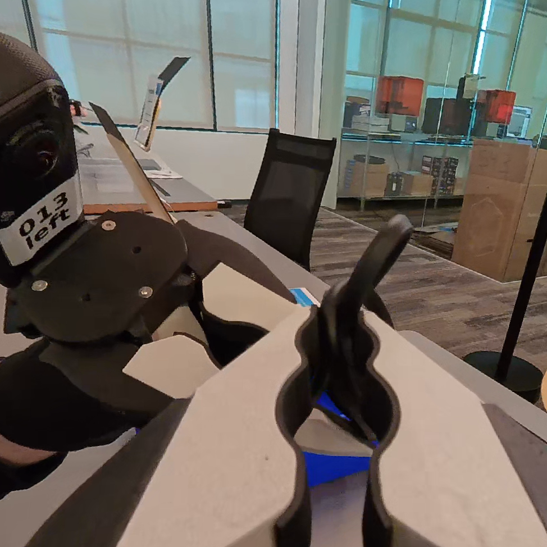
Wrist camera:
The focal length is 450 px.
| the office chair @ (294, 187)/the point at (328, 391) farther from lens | office chair @ (294, 187) |
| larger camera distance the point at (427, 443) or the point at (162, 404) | point at (162, 404) |
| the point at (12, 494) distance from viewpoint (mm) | 483 |
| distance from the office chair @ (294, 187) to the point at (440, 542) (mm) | 1771 |
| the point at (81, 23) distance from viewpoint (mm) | 4740 |
